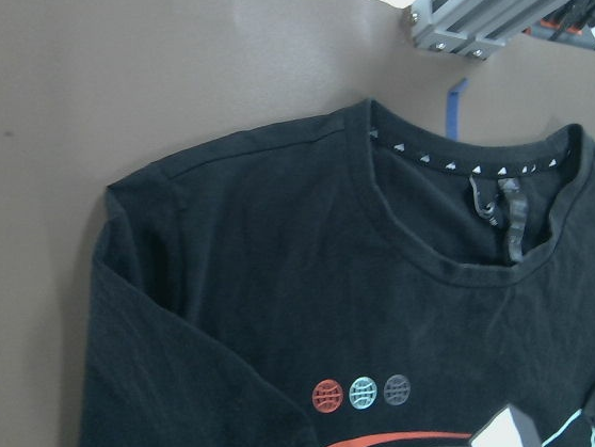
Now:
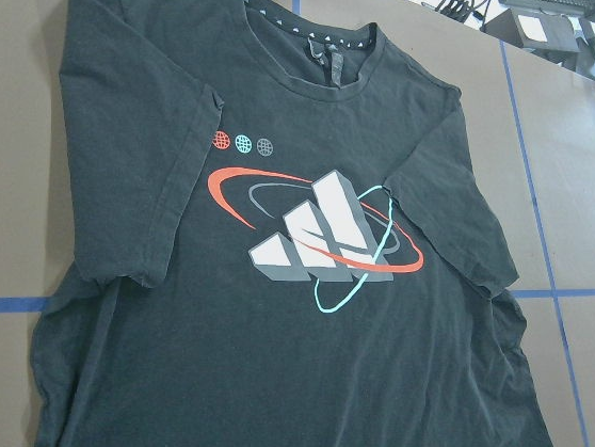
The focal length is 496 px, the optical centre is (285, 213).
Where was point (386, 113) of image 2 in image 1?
[592, 279]
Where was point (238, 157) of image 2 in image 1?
[353, 419]
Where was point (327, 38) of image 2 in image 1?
[502, 171]
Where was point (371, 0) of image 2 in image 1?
[572, 80]
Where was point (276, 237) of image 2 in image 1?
out of view
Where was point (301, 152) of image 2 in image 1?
[454, 384]
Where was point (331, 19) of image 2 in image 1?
[506, 127]
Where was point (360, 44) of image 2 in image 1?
[553, 161]
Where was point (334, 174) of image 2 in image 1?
[506, 413]
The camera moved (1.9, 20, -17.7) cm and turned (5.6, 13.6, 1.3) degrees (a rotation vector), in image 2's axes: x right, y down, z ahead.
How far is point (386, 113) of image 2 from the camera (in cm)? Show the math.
In image 1: (592, 279)
Lens distortion: small
With the camera's turn undone = (592, 279) rotated by (-5.6, -13.6, -1.3) degrees = (453, 314)
Parallax in y = 314 − 113 = 201 px
Pixels from centre = 314 − 213 = 101 px
Depth = (focal length × move down − pixels from centre × move ahead) / parallax = (496 × 20 − 101 × (-17.7)) / 201 = (9920 − (-1787.7)) / 201 = 11707.7 / 201 = 58.2 cm
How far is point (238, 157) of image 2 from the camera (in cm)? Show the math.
In image 1: (353, 419)
Lens distortion: small
With the camera's turn undone = (353, 419) rotated by (-5.6, -13.6, -1.3) degrees = (240, 477)
Parallax in y = 477 − 157 = 320 px
Pixels from centre = 477 − 213 = 264 px
Depth = (focal length × move down − pixels from centre × move ahead) / parallax = (496 × 20 − 264 × (-17.7)) / 320 = (9920 − (-4672.8)) / 320 = 14592.8 / 320 = 45.6 cm
